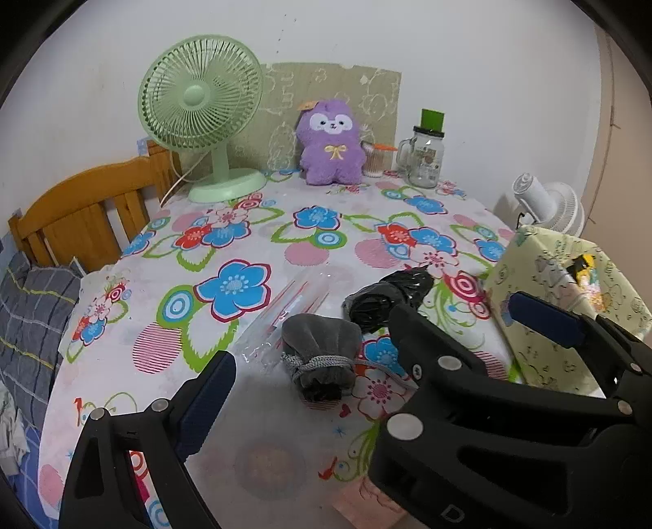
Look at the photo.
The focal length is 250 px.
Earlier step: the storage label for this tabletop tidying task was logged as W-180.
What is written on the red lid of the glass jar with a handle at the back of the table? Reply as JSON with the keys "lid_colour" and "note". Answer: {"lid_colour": "green", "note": "The jar's lid is green, not red, and no writing can be made out on it."}
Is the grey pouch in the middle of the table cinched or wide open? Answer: The grey pouch is cinched by its cord.
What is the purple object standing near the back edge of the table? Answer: A plush toy
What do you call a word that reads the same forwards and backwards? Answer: A palindrome
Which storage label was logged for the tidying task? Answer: The logged storage label was W-180.
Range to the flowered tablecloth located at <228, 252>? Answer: roughly 30.1 cm
